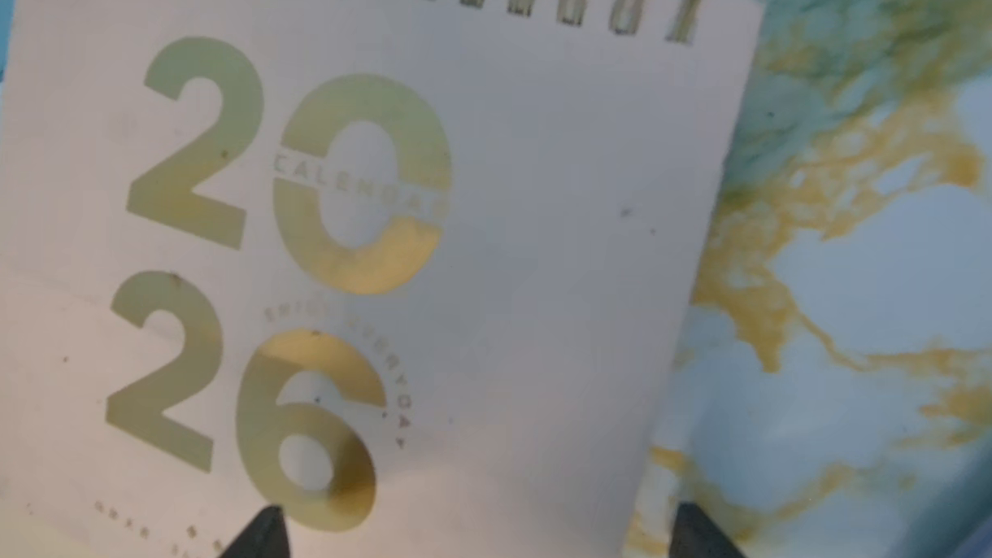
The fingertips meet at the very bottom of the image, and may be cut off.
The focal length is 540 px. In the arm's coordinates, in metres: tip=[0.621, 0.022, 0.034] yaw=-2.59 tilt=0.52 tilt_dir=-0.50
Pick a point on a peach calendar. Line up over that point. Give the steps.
Peach calendar: pixel (373, 255)
Spot straight below the gripper: (475, 521)
Offset right in the image ≈ -0.019 m
Offset up in the image ≈ 0.046 m
Image right, in the arm's axes = (cos(yaw), sin(yaw)) = (cos(-2.59), sin(-2.59)) = (-0.852, -0.524)
Image up, in the arm's axes = (-sin(yaw), cos(yaw)) = (0.524, -0.852)
Move = offset right * image right + offset up * image up = -0.019 * (-0.852, -0.524) + 0.046 * (0.524, -0.852) = (0.040, -0.029) m
Target = tip + move = (0.621, 0.022) + (0.040, -0.029) = (0.661, -0.007) m
Distance to move = sqrt(0.040^2 + (-0.029)^2) = 0.049 m
Lined up before moving (within 0.02 m)? 0.049 >= 0.02, so no
